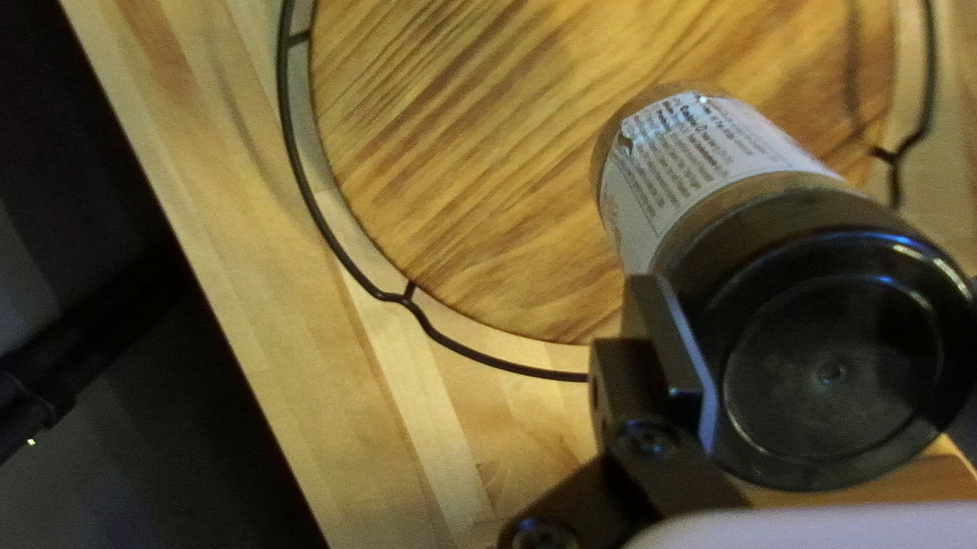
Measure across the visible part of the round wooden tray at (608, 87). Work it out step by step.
Actual size ≈ 22.7 cm
Edge pixels: (310, 87), (893, 87)
Size in pixels = 893 - 310 = 583 px
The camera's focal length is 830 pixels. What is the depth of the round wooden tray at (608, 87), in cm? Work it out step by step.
Distance from the camera = focal length · actual size / size in pixels = 830 · 22.7 / 583 = 32.3 cm
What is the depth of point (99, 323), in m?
0.56
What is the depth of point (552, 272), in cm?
36.0
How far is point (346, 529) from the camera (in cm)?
46.7
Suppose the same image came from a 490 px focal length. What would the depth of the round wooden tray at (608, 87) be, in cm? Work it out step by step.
Distance from the camera = focal length · actual size / size in pixels = 490 · 22.7 / 583 = 19.1 cm
